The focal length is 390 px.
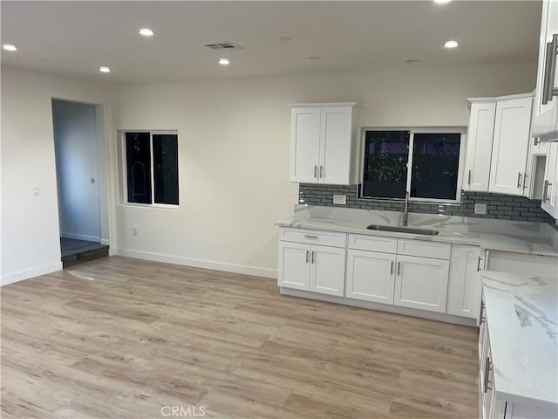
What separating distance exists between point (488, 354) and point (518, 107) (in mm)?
2559

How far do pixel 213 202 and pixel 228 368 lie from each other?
2.89 m

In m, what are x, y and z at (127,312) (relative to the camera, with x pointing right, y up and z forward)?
(-1.59, -1.08, 4.11)

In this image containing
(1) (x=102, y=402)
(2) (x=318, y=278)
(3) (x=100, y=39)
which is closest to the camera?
(1) (x=102, y=402)

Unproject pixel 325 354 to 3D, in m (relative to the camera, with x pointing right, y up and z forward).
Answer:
(0.39, -1.22, 3.29)

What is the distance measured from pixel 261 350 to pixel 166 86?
4027mm

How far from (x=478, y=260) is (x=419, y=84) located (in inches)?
78.8

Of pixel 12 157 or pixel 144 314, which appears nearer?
pixel 144 314

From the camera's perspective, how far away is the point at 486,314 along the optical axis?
2004 millimetres

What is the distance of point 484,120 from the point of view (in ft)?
12.4

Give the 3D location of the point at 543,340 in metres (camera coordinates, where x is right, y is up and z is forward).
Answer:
(1.14, -0.56, 1.69)

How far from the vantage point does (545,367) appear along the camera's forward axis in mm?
1468

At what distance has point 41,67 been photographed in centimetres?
475

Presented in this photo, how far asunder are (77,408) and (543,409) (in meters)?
2.59

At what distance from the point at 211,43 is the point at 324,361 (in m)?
2.92

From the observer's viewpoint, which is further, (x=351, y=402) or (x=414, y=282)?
(x=414, y=282)

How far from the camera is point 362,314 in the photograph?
13.6 feet

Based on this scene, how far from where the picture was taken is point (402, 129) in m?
4.56

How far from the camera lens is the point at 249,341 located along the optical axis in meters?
3.50

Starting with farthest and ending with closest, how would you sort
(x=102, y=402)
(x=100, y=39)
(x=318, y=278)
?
(x=318, y=278) > (x=100, y=39) > (x=102, y=402)

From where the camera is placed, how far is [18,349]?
328cm

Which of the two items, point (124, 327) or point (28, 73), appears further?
point (28, 73)

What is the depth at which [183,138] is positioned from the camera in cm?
562
